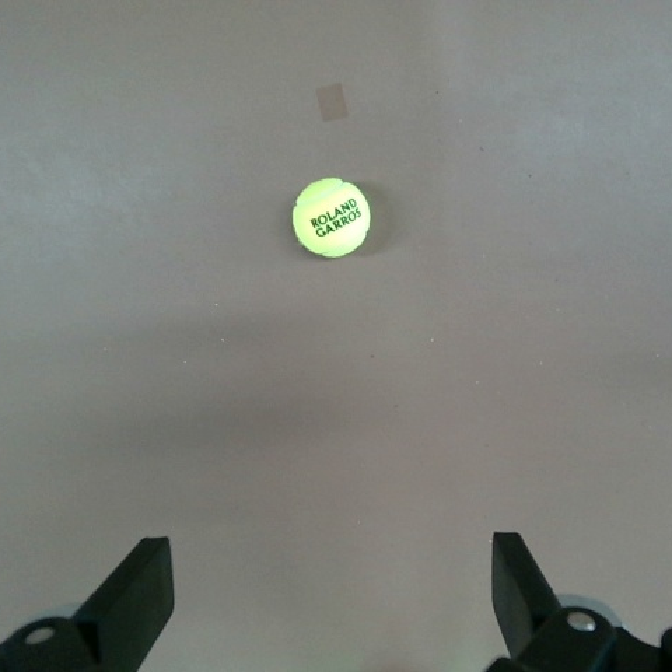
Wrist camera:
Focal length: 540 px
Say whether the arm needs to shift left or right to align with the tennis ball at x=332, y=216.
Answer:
left
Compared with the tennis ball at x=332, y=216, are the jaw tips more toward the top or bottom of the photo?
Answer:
bottom
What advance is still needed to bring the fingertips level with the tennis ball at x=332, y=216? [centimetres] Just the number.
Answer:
30
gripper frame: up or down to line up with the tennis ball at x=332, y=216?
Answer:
up
